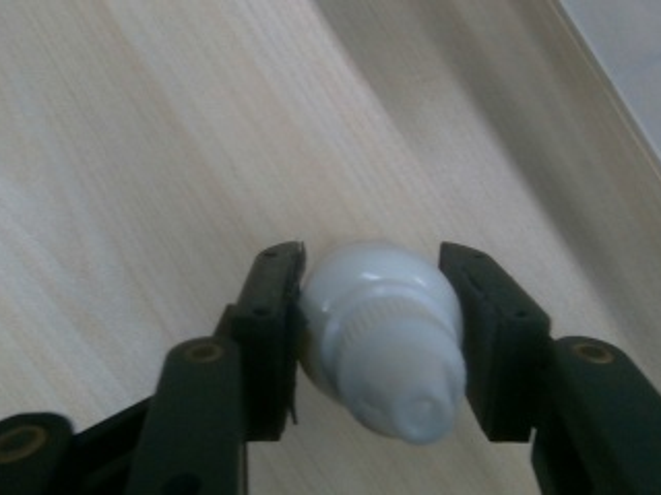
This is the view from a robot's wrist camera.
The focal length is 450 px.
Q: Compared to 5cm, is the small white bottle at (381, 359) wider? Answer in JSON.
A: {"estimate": false}
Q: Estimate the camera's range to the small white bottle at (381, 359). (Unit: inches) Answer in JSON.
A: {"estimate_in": 2.6}
